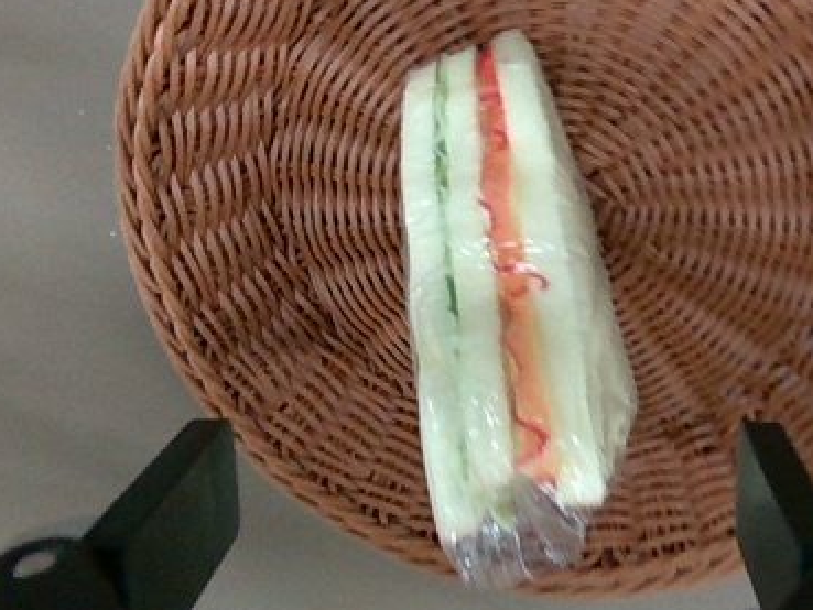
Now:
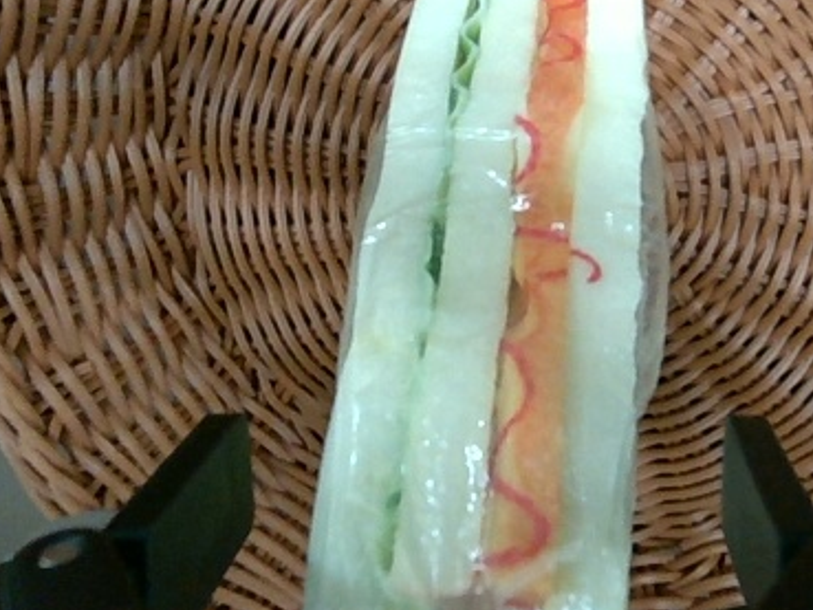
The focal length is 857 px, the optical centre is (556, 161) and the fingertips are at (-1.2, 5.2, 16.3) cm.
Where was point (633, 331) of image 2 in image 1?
[574, 312]
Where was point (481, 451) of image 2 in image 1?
[500, 405]
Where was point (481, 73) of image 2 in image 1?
[451, 174]
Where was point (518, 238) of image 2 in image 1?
[497, 276]
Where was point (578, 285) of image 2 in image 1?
[535, 294]
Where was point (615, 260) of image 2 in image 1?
[556, 273]
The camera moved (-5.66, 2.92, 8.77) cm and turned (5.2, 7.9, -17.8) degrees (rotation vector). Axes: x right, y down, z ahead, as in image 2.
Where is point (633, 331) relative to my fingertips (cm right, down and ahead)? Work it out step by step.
In image 1: (574, 312)
Lens distortion: small
Corrected for the turn = (574, 312) rotated by (-5.2, -7.9, 17.8) degrees = (395, 374)
Parallax in x = 395 - 633 = -238 px
Pixels from centre = 395 - 556 = -161 px
Depth = (focal length · move right - pixels from centre · move ahead) / parallax = (857 · (-5.66) - (-161) · 8.77) / (-238) = (-4850.62 - (-1411.97)) / (-238) = -3438.65 / (-238) = 14.4 cm
Right of the camera = (x - centre x) · depth / focal length = (633 - 556) · 14.4 / 857 = 1.3 cm
Down from the camera = (y - centre y) · depth / focal length = (331 - 161) · 14.4 / 857 = 2.9 cm
Offset = (right, down, depth) - fingertips = (1.3, 2.9, 14.4) - (-1.2, 5.2, 16.3) = (2.5, -2.3, -1.9) cm
Is that point where the fingertips would close? no
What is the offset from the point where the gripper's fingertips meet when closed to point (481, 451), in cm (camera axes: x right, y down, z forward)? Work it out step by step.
In image 1: (500, 405)
Lens distortion: small
Corrected for the turn = (500, 405) rotated by (-5.2, -7.9, 17.8) degrees = (289, 448)
Parallax in x = 289 - 481 = -192 px
Pixels from centre = 289 - 556 = -267 px
Depth = (focal length · move right - pixels from centre · move ahead) / parallax = (857 · (-5.66) - (-267) · 8.77) / (-192) = (-4850.62 - (-2341.59)) / (-192) = -2509.03 / (-192) = 13.1 cm
Right of the camera = (x - centre x) · depth / focal length = (481 - 556) · 13.1 / 857 = -1.1 cm
Down from the camera = (y - centre y) · depth / focal length = (451 - 161) · 13.1 / 857 = 4.4 cm
Offset = (right, down, depth) - fingertips = (-1.1, 4.4, 13.1) - (-1.2, 5.2, 16.3) = (0.1, -0.8, -3.2) cm
Is that point where the fingertips would close? maybe
